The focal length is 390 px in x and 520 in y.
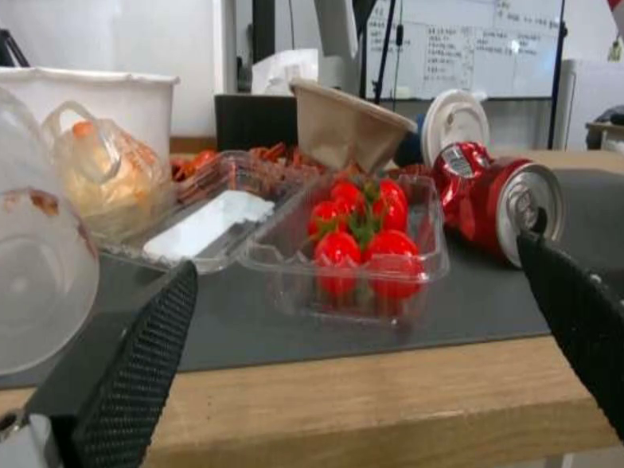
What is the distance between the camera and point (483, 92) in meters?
2.596

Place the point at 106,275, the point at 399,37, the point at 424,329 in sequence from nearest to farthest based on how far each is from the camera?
the point at 424,329
the point at 106,275
the point at 399,37

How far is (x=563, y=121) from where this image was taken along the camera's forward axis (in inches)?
106.71

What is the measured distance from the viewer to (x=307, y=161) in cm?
44.4

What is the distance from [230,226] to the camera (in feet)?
0.872

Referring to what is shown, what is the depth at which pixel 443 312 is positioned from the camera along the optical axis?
199mm

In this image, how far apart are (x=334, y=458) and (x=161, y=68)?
25.13 inches

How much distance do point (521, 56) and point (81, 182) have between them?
9.702 ft

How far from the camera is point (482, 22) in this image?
2.488 metres

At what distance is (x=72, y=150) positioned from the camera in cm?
26.4

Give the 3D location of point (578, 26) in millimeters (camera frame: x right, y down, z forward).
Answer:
(1871, -1091, 2622)

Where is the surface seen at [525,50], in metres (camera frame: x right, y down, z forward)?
(1.467, -0.941, 2.580)

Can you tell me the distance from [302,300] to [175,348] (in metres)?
0.087

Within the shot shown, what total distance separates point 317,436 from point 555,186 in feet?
0.670

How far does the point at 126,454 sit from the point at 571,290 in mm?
102

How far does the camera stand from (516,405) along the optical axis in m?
0.142

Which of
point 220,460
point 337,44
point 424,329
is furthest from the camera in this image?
point 337,44

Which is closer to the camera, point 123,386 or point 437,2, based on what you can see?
point 123,386

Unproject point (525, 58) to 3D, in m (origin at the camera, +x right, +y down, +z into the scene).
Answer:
(1.472, -0.904, 2.592)

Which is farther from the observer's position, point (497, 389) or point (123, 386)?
point (497, 389)

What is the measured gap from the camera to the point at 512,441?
0.144 m

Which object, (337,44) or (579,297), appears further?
(337,44)

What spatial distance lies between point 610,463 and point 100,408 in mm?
1503
